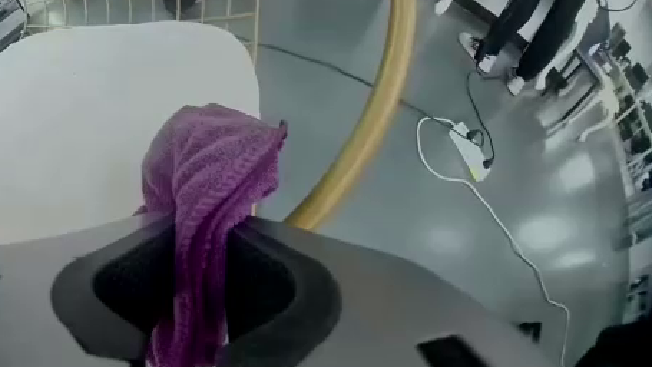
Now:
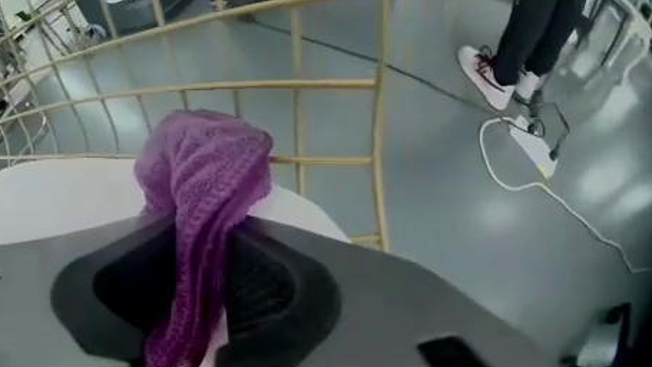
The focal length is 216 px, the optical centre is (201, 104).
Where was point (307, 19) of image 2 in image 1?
[293, 1]
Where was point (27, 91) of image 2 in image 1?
[21, 21]
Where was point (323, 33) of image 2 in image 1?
[303, 15]
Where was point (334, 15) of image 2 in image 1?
[318, 3]
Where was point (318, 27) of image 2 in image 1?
[301, 10]
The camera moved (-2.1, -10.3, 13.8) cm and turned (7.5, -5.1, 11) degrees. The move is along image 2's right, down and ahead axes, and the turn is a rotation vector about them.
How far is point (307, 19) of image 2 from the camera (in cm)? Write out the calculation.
Same point in image 1: (293, 1)
Lens distortion: too large to triangulate
Depth by eye: about 95.9 cm
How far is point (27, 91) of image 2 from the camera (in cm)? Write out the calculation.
Same point in image 1: (21, 21)
Lens distortion: too large to triangulate
Depth by eye: about 152.0 cm
